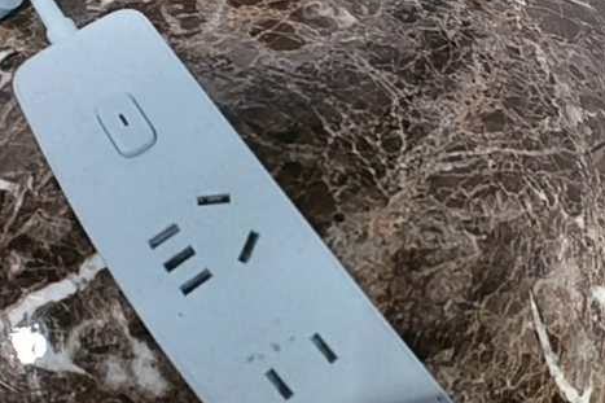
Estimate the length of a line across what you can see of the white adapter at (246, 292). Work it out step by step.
Physical span: about 4.3 cm
Edges: (167, 355), (317, 236)
Span in the image = sqrt((317 - 167)^2 + (355 - 236)^2) = 191 px
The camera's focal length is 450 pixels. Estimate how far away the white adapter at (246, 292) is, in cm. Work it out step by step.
Distance = focal length * physical span / span in the image = 450 * 4.3 / 191 = 10.1 cm
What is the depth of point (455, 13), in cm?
17.8
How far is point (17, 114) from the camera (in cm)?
12.6
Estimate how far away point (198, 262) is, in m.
0.095
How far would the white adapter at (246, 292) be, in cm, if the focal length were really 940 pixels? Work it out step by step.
Distance = focal length * physical span / span in the image = 940 * 4.3 / 191 = 21.2 cm
